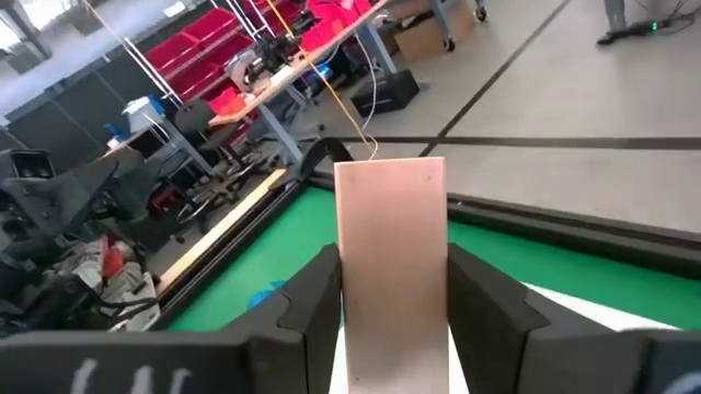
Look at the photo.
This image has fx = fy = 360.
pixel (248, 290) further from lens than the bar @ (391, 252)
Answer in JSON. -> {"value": true}
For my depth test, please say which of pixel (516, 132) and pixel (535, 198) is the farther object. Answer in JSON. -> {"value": "pixel (516, 132)"}
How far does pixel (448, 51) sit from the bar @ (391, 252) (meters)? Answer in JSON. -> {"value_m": 3.53}
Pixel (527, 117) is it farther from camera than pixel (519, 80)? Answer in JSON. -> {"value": false}
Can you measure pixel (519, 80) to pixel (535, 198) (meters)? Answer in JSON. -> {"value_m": 1.10}
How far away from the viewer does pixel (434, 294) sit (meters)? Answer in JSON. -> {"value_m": 0.10}
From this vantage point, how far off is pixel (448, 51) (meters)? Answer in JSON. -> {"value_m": 3.23}
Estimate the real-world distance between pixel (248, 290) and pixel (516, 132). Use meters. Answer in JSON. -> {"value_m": 1.74}
